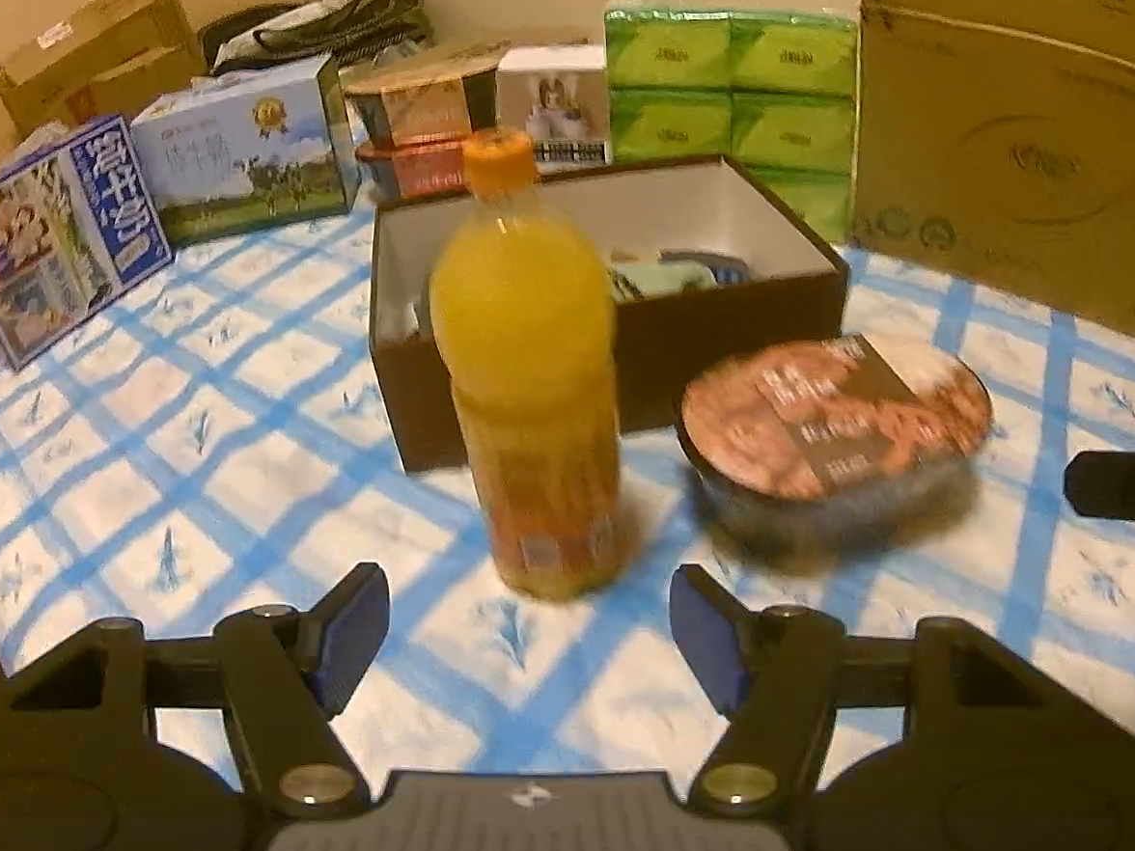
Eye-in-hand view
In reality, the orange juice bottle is 7.9 centimetres wide.
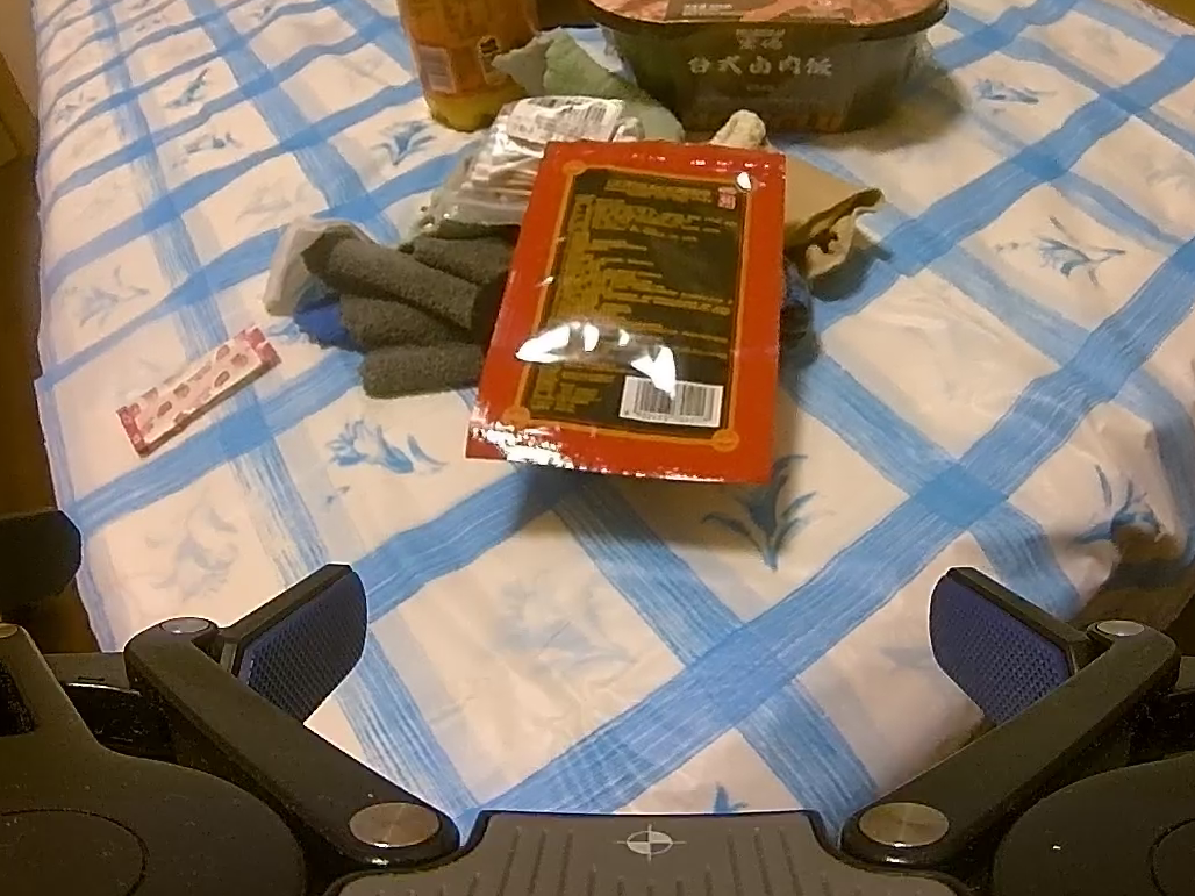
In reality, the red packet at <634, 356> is 10.8 centimetres wide.
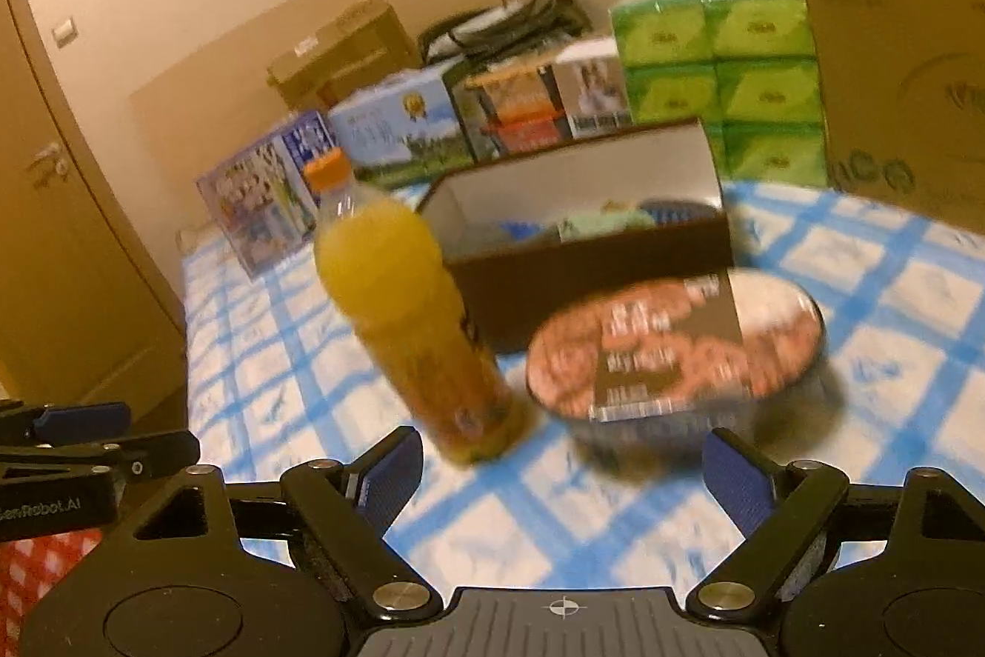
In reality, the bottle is 8.0 centimetres wide.
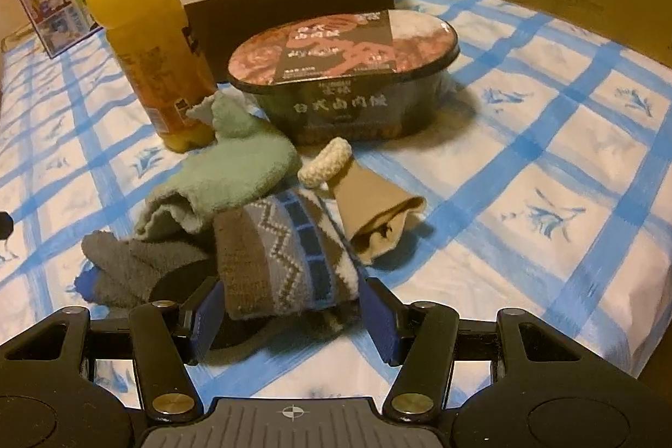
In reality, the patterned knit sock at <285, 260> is 7.8 centimetres wide.
